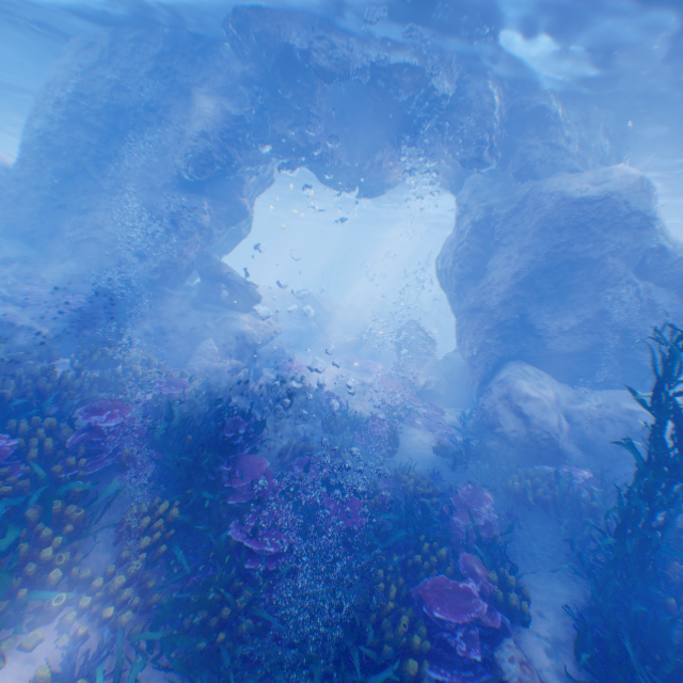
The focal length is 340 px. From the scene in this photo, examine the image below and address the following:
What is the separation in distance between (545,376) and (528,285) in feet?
10.9

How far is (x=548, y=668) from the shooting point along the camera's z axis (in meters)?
5.67

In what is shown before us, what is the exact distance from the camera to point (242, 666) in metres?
4.64

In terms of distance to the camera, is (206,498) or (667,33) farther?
(667,33)

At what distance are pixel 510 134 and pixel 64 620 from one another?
1676 centimetres

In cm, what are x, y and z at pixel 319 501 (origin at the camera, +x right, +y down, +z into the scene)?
(-51, 371, 794)

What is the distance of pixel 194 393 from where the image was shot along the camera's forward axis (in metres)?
9.71

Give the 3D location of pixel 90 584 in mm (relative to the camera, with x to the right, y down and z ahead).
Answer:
(-3421, 3305, 4648)

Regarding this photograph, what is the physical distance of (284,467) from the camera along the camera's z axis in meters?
9.16

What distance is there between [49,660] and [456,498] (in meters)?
8.09

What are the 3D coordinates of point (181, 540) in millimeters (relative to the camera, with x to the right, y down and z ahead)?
(-2621, 3269, 5609)

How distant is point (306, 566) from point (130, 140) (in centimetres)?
1601

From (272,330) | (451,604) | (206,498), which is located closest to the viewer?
(451,604)

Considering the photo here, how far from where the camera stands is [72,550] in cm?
482

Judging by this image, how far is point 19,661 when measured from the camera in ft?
12.9

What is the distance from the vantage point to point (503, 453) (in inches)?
436

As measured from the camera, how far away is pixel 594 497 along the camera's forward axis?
8.38m

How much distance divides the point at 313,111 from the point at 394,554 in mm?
13719

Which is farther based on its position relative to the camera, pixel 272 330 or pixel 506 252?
pixel 272 330

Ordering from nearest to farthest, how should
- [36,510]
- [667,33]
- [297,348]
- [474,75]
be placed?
[36,510], [667,33], [474,75], [297,348]

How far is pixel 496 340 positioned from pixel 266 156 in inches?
481

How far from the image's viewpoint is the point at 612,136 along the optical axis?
1317cm

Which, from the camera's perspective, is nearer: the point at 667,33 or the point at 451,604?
the point at 451,604
